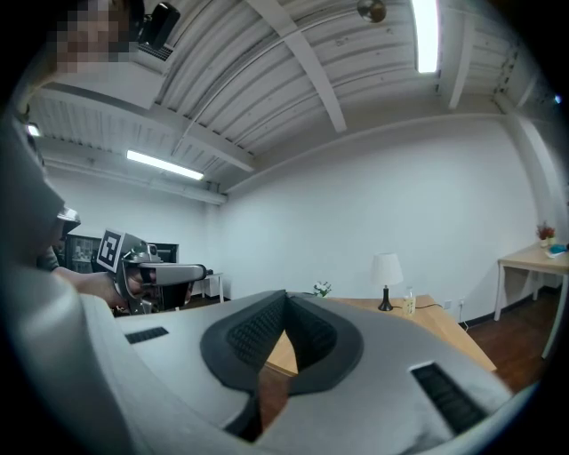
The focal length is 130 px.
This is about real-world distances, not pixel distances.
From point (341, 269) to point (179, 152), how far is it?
2607 millimetres

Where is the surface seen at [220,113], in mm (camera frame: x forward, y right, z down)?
(1118, -681, -1189)

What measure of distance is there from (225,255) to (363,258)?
2.121m

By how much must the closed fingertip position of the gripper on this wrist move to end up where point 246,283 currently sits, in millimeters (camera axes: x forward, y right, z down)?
(1783, -562, 825)

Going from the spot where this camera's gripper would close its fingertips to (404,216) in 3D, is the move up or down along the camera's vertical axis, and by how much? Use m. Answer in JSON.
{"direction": "up", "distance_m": 0.121}

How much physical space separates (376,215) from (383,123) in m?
0.923

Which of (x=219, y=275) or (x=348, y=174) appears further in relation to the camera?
(x=219, y=275)

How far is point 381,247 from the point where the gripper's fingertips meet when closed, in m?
1.240

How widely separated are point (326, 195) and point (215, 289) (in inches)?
97.45

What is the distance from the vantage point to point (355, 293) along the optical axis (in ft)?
3.586

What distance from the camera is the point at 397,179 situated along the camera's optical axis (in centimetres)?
93.5

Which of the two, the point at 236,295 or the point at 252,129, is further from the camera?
the point at 236,295

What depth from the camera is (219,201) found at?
2357 mm

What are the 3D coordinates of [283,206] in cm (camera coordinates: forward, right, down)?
(164.5, -1.9, -22.1)

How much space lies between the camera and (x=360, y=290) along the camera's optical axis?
1.070m

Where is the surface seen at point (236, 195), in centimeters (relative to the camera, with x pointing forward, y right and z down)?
(223.5, -84.3, -51.1)

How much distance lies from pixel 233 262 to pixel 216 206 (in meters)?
1.219

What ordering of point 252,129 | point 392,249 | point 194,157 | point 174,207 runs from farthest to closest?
1. point 174,207
2. point 194,157
3. point 252,129
4. point 392,249

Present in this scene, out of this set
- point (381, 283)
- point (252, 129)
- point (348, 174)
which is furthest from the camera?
point (252, 129)

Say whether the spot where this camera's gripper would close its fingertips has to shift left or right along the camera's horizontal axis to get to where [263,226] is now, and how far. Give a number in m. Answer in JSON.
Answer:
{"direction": "left", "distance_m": 0.277}

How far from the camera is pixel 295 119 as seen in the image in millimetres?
1319

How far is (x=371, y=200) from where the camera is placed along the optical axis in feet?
3.546

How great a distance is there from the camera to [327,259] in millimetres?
1282

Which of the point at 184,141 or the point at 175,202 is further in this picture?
the point at 175,202

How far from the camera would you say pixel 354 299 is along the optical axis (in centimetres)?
71.4

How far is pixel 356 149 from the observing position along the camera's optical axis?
1.176 m

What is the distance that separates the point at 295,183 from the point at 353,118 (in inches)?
38.62
